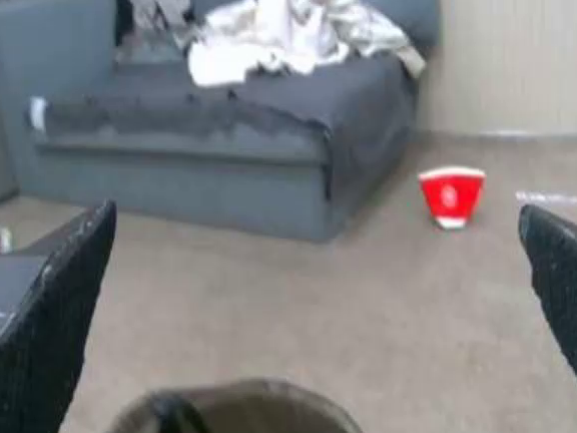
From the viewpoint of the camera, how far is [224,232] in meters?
1.40

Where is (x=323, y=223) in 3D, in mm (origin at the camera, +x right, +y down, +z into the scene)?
(85, 14, 1234)

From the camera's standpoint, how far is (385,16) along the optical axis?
1560mm

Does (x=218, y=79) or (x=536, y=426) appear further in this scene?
(x=218, y=79)

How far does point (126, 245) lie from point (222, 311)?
48.7cm

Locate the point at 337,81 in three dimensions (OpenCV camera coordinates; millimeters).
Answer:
(125, -262, 1288)

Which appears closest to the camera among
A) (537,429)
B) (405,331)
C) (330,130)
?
(537,429)

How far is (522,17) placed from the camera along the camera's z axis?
60.79 inches

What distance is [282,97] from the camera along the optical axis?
122.5cm

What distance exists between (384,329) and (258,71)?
70.3 cm

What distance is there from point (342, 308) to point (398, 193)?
47.9 cm

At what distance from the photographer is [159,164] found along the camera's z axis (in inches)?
57.43

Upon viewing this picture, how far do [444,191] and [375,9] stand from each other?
1.894 feet

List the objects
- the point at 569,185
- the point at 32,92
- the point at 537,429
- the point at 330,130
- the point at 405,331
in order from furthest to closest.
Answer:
the point at 32,92
the point at 569,185
the point at 330,130
the point at 405,331
the point at 537,429

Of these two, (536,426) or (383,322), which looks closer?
(536,426)

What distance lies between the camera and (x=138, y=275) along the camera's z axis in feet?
4.20

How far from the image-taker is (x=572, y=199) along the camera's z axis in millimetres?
1255

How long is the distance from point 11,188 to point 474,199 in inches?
68.03

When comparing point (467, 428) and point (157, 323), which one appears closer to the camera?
point (467, 428)

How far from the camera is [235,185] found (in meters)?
1.33

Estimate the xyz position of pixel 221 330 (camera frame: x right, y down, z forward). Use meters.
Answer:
(-0.143, 0.183, 1.039)

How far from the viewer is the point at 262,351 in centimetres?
96.6

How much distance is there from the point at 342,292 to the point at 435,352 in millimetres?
249
